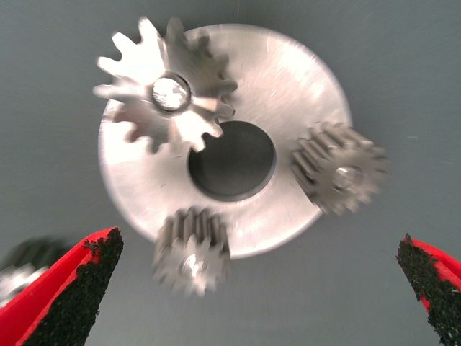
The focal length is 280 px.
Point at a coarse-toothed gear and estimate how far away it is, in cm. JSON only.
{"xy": [170, 86], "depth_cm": 11.9}
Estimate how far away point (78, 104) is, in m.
0.141
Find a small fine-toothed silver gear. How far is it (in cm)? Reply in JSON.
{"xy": [340, 166], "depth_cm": 13.2}
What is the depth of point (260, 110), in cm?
14.5
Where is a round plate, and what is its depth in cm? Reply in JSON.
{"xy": [289, 91], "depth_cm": 14.5}
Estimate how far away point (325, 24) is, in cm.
13.9
